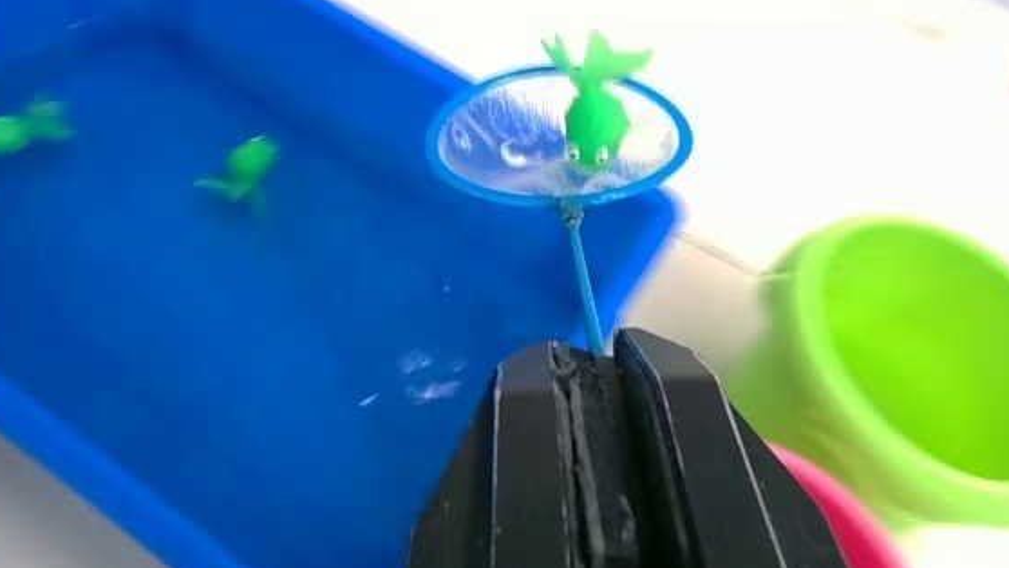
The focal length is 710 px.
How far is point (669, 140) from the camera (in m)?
0.192
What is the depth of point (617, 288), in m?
0.239
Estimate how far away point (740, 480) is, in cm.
6.3
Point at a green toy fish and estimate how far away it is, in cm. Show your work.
Position in the image: (252, 160)
Edges: (228, 198), (251, 137)
Span in pixels = √((251 - 228)² + (198 - 137)²) = 65 px
Actual span ≈ 2.8 cm
Depth = focal length · actual span / span in pixels = 710 · 2.8 / 65 = 30.6 cm
